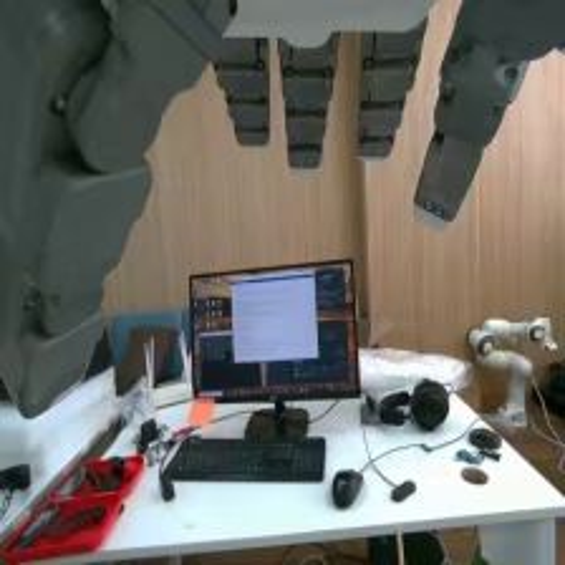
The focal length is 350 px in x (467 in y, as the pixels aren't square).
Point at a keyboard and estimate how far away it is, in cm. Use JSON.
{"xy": [198, 457], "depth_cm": 99.1}
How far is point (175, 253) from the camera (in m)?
2.784
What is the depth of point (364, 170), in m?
2.569
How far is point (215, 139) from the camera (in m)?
2.723
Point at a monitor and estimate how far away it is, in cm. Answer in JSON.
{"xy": [278, 334], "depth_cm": 110.7}
